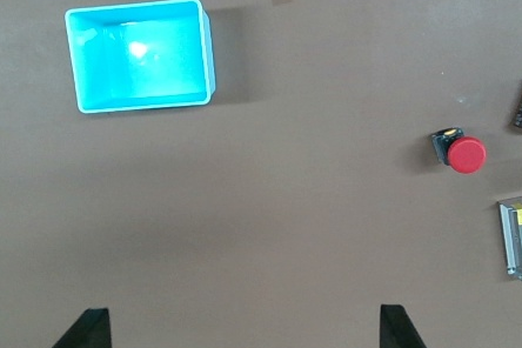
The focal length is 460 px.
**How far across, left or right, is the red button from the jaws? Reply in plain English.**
207 mm right, roughly.

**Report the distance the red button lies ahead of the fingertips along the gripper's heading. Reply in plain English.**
The red button: 308 mm.

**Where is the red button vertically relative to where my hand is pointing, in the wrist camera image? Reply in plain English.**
Moving 28 mm up aligns it.

